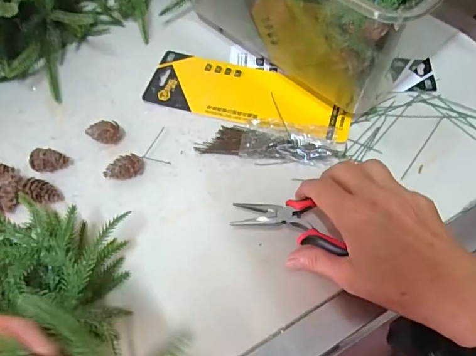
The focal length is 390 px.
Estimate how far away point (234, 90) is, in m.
0.407
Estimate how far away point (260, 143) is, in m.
0.372
